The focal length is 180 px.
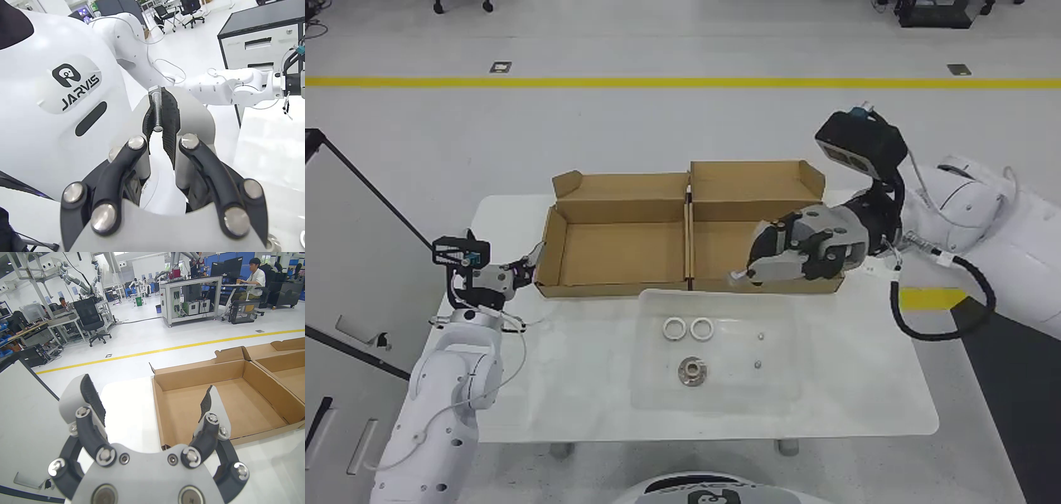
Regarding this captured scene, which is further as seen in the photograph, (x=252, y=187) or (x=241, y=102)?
(x=241, y=102)

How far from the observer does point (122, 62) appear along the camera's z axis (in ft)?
1.519

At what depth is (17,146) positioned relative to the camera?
23.2 centimetres

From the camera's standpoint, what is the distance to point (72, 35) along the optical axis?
11.20 inches

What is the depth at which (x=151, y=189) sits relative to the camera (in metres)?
0.456

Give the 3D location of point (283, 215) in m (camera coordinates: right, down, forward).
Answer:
(0.313, 0.219, 0.412)

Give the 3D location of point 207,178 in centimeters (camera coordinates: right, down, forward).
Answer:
(2.2, 2.2, 7.6)

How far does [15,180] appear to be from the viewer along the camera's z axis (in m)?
0.257

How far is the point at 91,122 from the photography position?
0.981 feet

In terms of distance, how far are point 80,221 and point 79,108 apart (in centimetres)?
21.7

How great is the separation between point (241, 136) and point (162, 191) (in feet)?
1.186

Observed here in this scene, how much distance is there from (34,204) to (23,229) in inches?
10.77

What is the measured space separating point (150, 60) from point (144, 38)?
72 mm

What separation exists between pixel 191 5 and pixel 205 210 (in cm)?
391.1

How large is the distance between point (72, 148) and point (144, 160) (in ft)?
0.735

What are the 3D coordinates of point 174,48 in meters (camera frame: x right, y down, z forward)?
(0.388, -1.541, 3.347)

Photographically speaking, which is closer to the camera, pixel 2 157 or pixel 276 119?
pixel 2 157

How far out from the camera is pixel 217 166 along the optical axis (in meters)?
0.077

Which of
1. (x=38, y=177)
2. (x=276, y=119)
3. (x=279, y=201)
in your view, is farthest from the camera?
(x=276, y=119)

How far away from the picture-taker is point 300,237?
35.8cm

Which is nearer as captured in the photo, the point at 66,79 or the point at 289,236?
the point at 66,79

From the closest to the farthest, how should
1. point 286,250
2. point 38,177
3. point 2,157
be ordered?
point 2,157 < point 38,177 < point 286,250

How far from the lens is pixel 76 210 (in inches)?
2.83
